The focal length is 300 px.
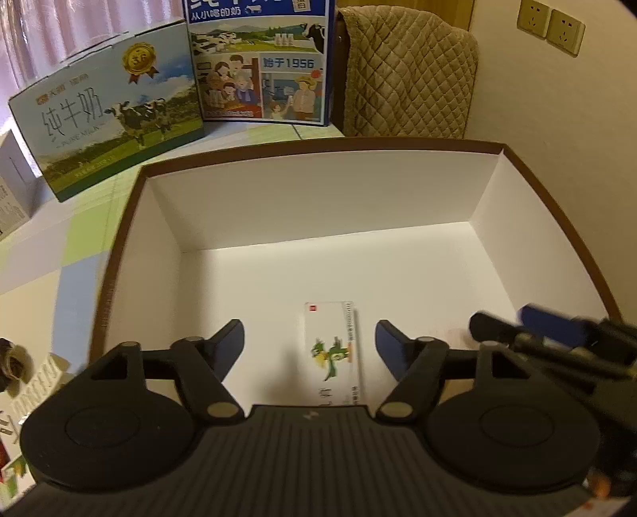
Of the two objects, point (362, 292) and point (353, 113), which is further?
point (353, 113)

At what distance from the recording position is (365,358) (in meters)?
0.236

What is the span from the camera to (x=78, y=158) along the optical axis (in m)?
0.328

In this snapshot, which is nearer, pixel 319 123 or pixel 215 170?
pixel 215 170

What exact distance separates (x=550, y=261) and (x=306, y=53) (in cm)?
40.2

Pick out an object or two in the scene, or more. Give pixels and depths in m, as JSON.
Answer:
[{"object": "white box", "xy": [318, 206], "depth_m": 0.277}, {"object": "ointment carton", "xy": [333, 352], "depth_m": 0.215}]

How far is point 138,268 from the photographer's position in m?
0.189

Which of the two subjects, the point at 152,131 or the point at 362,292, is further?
the point at 152,131

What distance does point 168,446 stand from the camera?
0.146 feet

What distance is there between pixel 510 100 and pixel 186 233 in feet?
2.502

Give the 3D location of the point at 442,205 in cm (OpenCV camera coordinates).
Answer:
(14.7, -5.3, 30.3)

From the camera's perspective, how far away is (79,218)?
1.091 ft

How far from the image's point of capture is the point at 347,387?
0.652 ft

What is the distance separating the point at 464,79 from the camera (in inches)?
22.97

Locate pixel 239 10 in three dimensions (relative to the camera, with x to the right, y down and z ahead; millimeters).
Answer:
(-101, -344, 308)

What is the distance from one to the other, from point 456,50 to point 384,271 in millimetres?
608

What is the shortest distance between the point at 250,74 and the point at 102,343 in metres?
0.421

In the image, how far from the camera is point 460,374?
3.22 inches
